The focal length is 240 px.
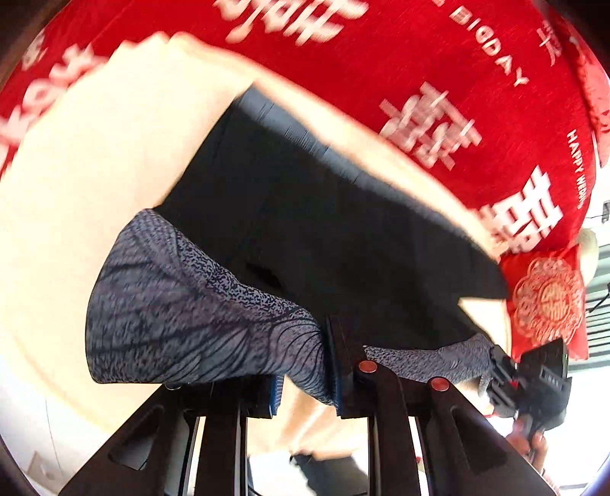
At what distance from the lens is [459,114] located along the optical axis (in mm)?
277

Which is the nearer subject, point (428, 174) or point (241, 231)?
point (241, 231)

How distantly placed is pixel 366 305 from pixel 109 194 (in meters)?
0.311

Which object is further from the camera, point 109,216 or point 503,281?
point 503,281

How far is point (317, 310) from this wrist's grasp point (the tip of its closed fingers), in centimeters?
10.8

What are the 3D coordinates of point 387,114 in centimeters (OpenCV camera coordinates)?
(13.6, -24.4, 32.3)

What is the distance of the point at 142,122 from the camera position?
192mm

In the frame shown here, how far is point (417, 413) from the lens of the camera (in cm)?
6.2

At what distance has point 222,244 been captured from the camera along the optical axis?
8.35 inches

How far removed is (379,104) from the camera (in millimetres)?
310

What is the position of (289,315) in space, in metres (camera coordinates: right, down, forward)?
(-0.007, 0.023, 0.097)

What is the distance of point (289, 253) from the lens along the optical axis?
0.244 meters

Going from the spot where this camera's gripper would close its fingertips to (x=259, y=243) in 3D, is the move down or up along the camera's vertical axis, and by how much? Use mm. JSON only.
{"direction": "up", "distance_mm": 51}

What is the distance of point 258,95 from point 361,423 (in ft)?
1.551

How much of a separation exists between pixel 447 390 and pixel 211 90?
388 mm

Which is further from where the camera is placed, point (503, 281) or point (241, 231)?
point (503, 281)

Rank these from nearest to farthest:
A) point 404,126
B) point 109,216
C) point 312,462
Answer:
point 109,216
point 312,462
point 404,126

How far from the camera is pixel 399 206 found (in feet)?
1.191

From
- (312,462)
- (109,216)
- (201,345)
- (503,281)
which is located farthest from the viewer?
(503,281)

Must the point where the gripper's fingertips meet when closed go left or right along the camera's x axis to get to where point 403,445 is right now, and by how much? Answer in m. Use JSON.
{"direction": "right", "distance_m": 0.025}

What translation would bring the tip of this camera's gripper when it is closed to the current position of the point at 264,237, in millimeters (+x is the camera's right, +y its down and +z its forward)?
(-43, -57, 106)

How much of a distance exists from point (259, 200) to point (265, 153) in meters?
0.067

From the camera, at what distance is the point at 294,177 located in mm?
276

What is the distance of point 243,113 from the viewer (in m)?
0.259

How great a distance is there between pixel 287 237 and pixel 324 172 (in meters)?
0.119

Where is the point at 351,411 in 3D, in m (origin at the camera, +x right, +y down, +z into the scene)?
(0.015, 0.050, 0.064)

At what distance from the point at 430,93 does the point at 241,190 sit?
33.6 cm
